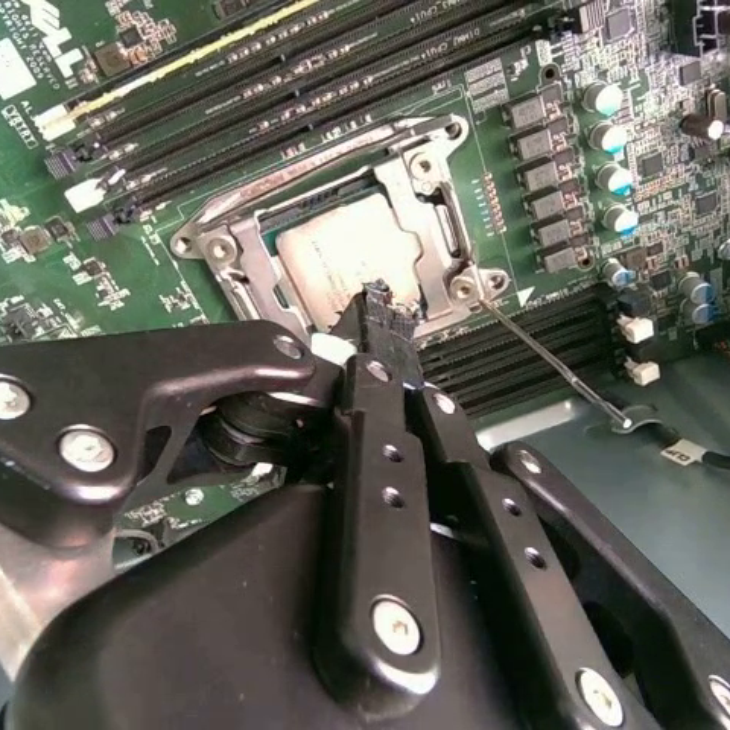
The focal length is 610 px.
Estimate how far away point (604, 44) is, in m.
0.177
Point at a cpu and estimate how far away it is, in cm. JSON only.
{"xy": [336, 257], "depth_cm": 19.8}
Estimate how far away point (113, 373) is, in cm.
8.8
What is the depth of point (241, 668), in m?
0.063
